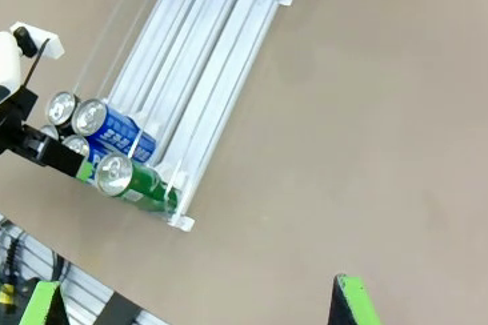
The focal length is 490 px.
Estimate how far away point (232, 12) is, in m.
0.733
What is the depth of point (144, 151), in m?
0.680
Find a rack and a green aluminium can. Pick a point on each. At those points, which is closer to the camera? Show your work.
Rack: at (184, 57), depth ≈ 74.1 cm
Green aluminium can: at (131, 181), depth ≈ 54.7 cm
Depths: 54.7 < 74.1
Closer to the camera: green aluminium can
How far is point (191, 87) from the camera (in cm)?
71.6
